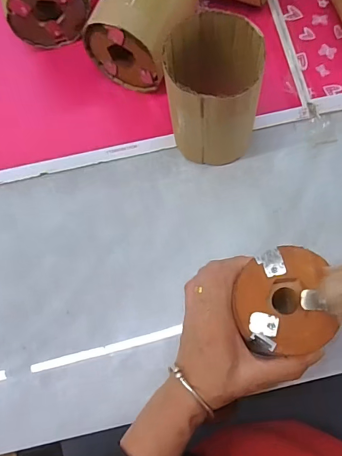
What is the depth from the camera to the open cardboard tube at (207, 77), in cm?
35.9
